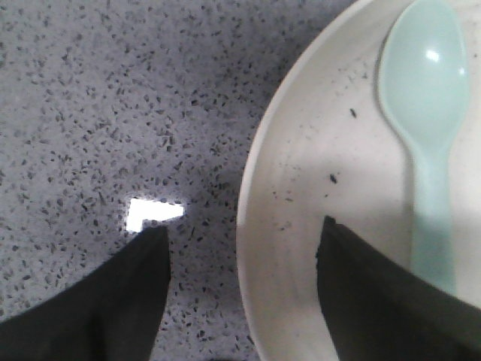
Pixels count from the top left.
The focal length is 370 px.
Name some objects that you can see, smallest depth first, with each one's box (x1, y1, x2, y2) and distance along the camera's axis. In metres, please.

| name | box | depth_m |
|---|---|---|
| light green spoon | [378, 0, 469, 294] | 0.141 |
| white bowl | [237, 0, 481, 361] | 0.149 |

